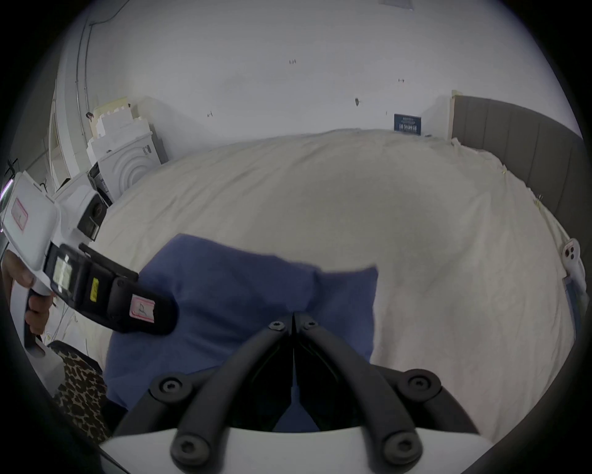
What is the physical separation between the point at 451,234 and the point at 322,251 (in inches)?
7.28

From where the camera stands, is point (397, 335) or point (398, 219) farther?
point (398, 219)

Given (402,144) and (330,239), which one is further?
(402,144)

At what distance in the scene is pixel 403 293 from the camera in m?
0.143

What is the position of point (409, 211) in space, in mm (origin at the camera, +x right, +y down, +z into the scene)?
(170, -39, 226)

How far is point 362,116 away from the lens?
0.813 metres

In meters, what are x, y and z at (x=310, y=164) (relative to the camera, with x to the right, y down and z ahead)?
(0.034, -0.176, 0.400)

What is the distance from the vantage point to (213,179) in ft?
1.428

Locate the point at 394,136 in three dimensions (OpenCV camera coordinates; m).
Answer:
(0.434, -0.445, 0.611)

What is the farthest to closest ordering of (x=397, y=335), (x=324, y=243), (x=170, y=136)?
(x=170, y=136), (x=324, y=243), (x=397, y=335)

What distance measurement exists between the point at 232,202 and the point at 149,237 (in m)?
0.198

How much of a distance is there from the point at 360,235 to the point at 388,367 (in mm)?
150

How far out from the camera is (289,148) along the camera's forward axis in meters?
0.575

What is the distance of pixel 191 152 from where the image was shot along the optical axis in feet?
3.846

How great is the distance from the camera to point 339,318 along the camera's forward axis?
129 mm

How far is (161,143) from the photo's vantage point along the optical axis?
1.137 metres

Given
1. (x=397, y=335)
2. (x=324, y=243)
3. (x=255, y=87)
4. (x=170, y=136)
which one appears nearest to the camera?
(x=397, y=335)

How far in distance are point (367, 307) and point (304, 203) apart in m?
0.186

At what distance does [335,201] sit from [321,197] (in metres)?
0.025

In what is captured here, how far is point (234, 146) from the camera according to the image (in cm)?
89.1

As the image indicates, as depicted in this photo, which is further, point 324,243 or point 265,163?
point 265,163

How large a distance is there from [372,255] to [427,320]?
0.303 feet

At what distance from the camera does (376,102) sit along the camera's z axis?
73.4 centimetres
